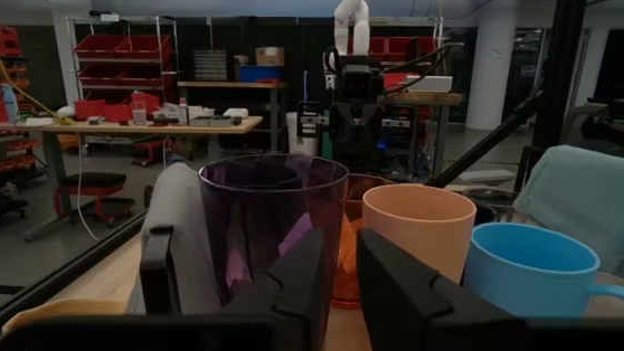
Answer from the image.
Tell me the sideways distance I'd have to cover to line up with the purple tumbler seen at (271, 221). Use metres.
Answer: left by 0.031 m
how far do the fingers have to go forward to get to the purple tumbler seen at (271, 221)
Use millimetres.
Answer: 68 mm
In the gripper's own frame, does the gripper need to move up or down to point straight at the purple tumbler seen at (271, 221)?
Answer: down
